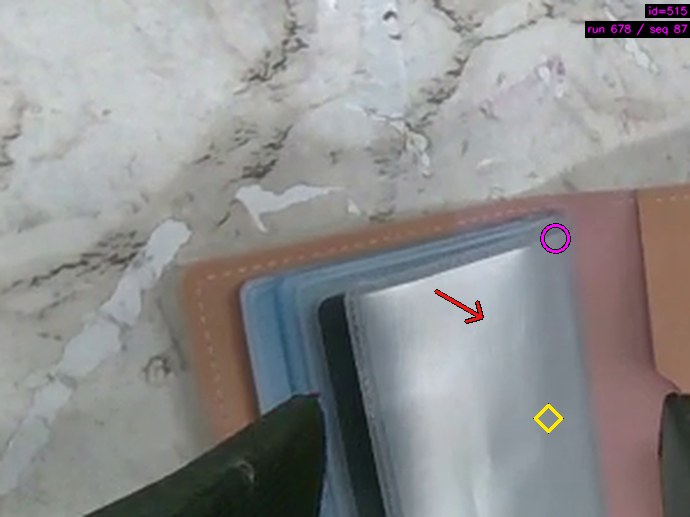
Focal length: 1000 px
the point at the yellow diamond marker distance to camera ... 0.211 m
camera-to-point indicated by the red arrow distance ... 0.197 m
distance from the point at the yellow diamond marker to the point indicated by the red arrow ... 0.032 m
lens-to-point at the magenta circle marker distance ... 0.210 m
